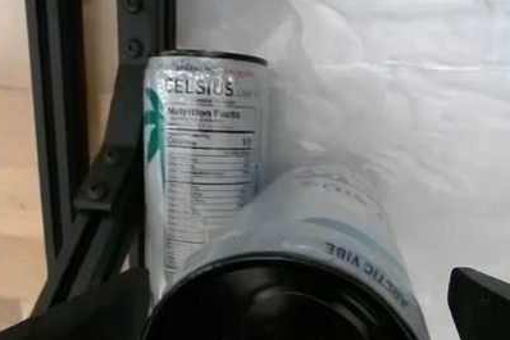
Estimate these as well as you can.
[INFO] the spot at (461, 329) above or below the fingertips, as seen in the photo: below
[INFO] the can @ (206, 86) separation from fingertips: 0.097 m
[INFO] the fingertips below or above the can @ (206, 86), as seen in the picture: below
